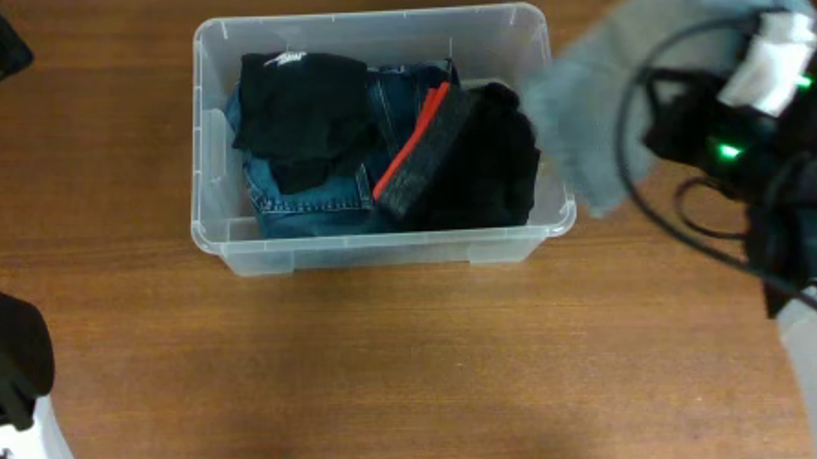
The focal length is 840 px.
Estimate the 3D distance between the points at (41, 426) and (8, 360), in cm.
9.3
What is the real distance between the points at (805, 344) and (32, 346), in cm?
47.3
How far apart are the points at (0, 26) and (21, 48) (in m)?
0.025
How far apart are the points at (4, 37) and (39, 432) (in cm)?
35.9
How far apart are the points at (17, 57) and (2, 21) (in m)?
0.035
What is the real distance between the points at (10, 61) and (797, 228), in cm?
61.4
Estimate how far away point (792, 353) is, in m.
0.505
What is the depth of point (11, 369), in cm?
51.0
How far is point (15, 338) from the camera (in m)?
0.512
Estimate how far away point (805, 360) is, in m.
0.491
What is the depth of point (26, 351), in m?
0.527
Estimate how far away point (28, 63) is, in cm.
74.2
